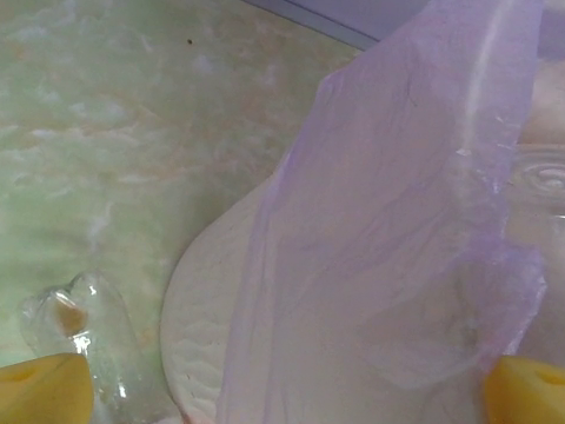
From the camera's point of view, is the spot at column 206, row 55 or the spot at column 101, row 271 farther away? the spot at column 206, row 55
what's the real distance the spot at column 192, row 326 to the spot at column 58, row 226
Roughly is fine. 5 inches
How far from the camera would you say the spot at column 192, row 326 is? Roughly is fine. 11 inches
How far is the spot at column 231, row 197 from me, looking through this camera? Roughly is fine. 16 inches
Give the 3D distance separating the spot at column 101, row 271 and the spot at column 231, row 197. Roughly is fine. 5 inches
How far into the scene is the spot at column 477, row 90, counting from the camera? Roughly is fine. 4 inches
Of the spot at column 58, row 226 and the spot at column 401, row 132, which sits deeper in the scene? the spot at column 58, row 226
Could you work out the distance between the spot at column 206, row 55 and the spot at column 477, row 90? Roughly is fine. 14 inches
